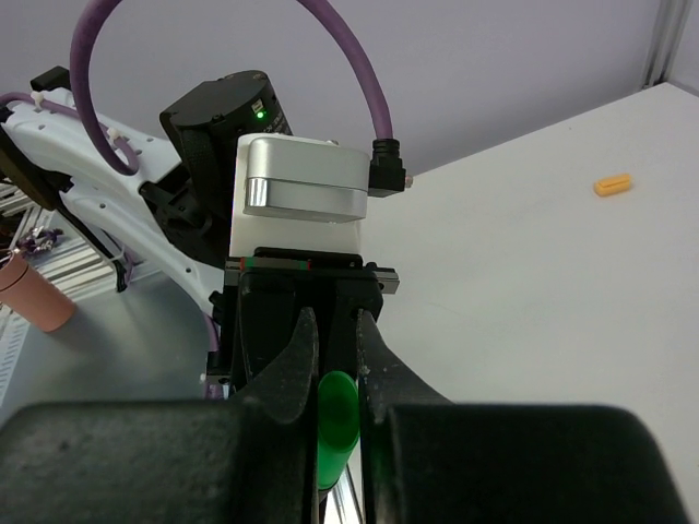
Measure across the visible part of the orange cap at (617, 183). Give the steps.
True size ≈ 4.7 cm
Edges: (595, 190), (630, 180)
Size in pixels = √((630 - 595)² + (190 - 180)²) = 36 px
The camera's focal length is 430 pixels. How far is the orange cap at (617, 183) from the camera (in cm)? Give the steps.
Distance = focal length × true size / size in pixels = 430 × 4.7 / 36 = 56.1 cm
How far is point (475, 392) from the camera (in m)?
0.46
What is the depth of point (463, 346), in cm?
49.8
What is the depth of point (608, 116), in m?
0.71
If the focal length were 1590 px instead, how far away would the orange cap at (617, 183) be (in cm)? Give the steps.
Distance = focal length × true size / size in pixels = 1590 × 4.7 / 36 = 207.6 cm
